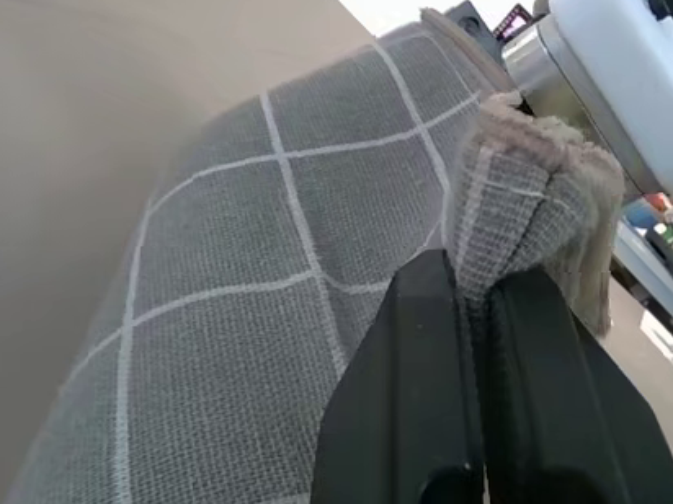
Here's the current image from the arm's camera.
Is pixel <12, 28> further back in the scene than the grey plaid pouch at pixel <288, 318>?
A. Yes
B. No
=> A
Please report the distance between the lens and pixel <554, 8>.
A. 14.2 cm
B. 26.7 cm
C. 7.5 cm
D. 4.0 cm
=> A
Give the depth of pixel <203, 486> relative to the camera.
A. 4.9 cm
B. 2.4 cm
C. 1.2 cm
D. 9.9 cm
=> D
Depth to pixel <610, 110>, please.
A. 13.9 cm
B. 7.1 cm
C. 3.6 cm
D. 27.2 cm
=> A
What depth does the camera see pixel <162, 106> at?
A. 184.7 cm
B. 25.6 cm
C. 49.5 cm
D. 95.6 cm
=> B
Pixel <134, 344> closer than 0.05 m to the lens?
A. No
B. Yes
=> A
